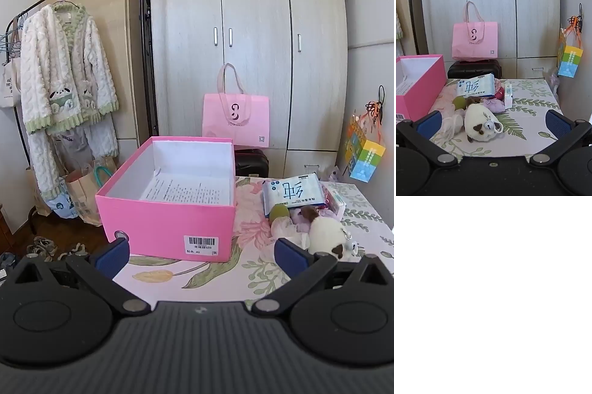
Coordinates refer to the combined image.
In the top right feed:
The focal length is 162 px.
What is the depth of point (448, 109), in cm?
45.5
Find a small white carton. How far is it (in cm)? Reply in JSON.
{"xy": [508, 96], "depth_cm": 43.2}
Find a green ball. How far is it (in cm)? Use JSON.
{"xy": [459, 102], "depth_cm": 42.8}
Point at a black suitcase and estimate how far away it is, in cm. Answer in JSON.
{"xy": [474, 69], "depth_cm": 106.0}
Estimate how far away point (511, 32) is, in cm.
116.9
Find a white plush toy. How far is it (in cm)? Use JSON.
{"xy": [482, 123], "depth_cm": 32.2}
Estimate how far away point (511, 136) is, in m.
0.353
